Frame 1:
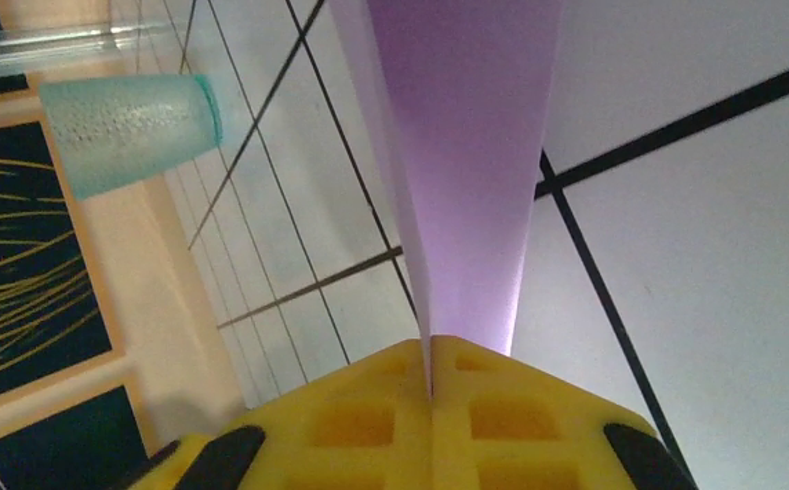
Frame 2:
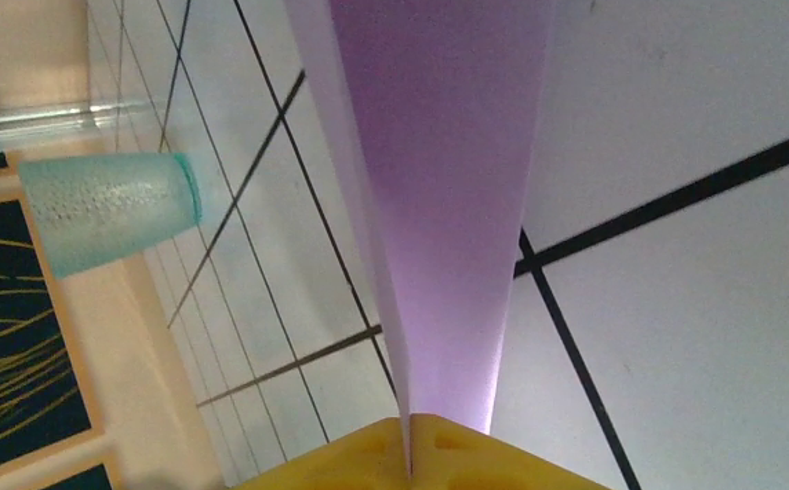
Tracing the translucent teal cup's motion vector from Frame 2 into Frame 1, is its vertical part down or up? up
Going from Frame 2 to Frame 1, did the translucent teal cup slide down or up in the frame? up
